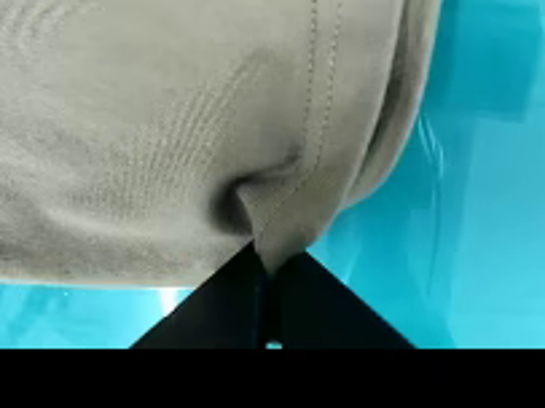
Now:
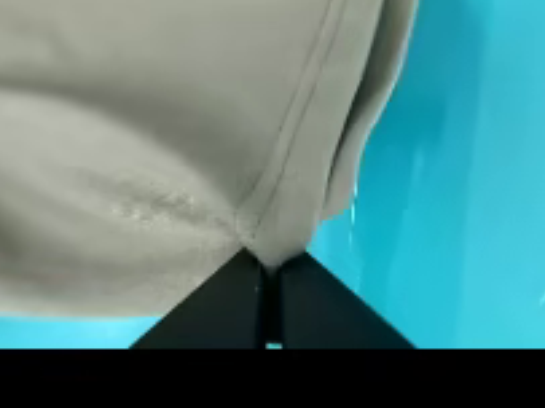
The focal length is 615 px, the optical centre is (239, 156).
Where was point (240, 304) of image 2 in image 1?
on the gripper
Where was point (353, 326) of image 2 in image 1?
on the gripper
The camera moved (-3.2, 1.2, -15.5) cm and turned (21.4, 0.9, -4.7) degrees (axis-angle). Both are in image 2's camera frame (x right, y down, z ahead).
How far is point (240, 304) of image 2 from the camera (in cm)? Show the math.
Match in image 1: it moves with the camera, so can't triangulate
Depth ≈ 12.3 cm
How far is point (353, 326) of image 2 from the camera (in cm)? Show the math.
Match in image 1: it moves with the camera, so can't triangulate
Depth ≈ 11.4 cm
